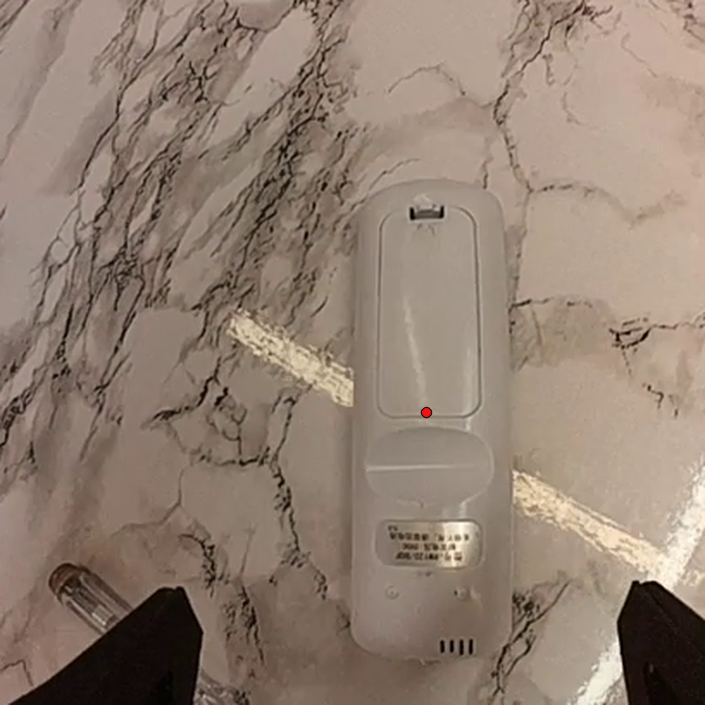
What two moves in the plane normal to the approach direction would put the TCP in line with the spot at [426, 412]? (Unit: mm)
5 mm to the right; 0 mm up
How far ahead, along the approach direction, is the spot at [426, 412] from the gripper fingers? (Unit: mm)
70 mm
